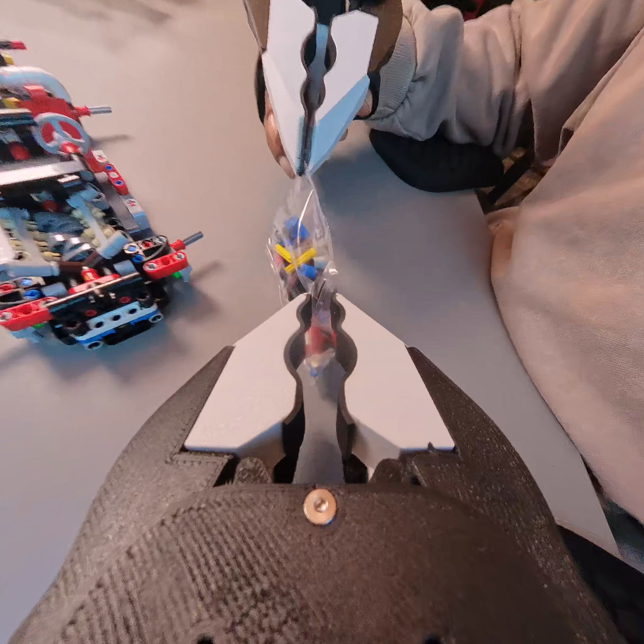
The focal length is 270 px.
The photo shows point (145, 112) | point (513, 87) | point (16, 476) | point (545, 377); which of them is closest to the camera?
point (16, 476)

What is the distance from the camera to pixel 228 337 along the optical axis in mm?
175

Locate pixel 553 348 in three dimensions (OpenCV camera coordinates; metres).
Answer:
(0.178, 0.020, 0.208)

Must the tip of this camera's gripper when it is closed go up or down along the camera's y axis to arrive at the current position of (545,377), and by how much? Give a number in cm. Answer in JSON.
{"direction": "down", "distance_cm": 5.8}

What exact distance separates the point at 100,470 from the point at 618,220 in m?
0.34

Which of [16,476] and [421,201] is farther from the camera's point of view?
[421,201]

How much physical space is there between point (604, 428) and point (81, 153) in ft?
1.20

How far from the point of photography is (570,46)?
241 mm

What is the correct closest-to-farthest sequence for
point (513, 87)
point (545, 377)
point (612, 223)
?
1. point (612, 223)
2. point (545, 377)
3. point (513, 87)

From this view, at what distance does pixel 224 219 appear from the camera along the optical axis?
0.713 feet

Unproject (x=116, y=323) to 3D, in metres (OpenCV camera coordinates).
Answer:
(-0.110, 0.001, 0.144)

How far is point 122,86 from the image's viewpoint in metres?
0.26

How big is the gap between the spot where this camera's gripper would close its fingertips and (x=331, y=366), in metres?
0.05

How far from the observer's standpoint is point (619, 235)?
7.02 inches

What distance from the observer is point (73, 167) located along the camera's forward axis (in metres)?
0.14

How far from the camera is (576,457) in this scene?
0.645 feet

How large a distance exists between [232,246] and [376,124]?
21.6 centimetres

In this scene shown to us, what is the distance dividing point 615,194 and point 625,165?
0.02 m

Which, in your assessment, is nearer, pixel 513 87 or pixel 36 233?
pixel 36 233

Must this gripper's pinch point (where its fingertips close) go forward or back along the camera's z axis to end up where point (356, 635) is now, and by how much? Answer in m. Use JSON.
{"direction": "back", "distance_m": 0.116}

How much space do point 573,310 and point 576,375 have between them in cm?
4.8

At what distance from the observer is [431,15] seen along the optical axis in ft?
0.77

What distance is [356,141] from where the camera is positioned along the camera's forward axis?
0.32 metres

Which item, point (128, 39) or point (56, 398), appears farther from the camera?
point (128, 39)

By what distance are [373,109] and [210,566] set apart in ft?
0.88

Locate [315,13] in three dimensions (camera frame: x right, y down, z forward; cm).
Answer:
(-0.4, -17.3, 15.1)

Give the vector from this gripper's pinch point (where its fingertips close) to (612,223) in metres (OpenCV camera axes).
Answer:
(0.195, -0.052, 0.029)
